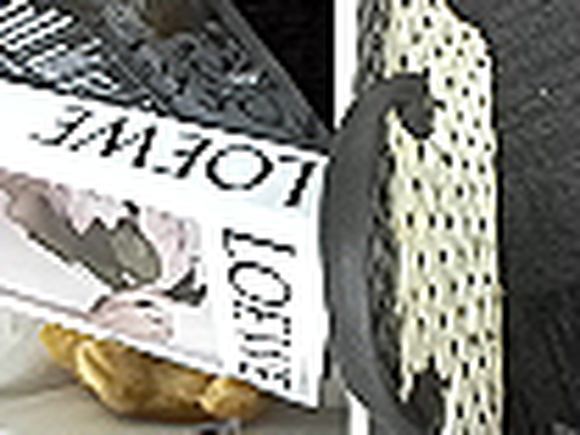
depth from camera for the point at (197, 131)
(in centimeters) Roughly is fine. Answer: 23
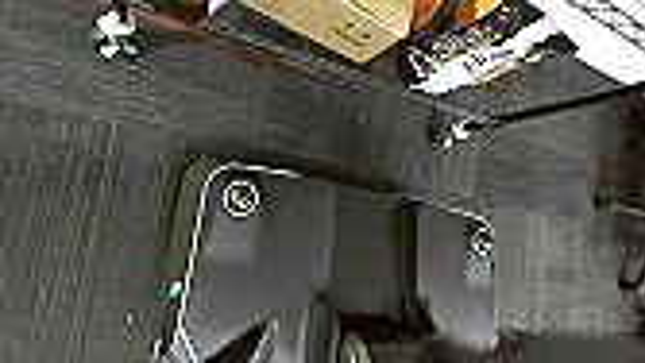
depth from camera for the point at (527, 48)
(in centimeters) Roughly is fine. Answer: 63
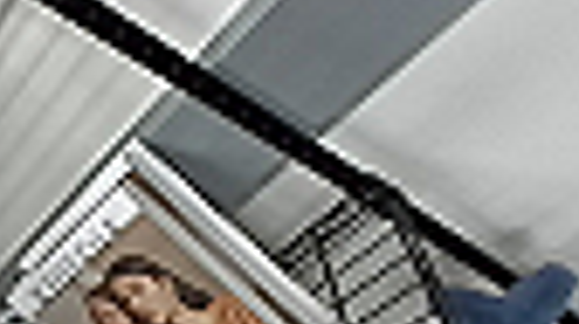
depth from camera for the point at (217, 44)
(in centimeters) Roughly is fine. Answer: 52
